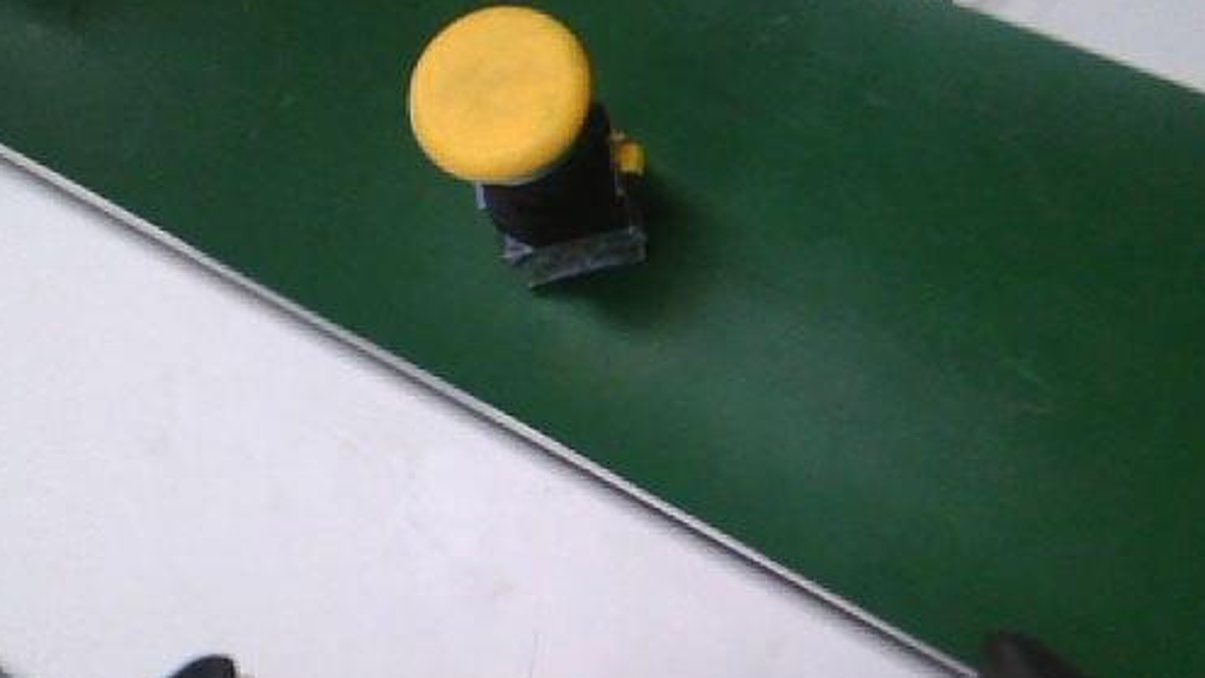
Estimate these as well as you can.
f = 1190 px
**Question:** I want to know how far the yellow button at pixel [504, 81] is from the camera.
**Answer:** About 8.9 in from the camera.

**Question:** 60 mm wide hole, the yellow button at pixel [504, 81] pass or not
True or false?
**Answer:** true

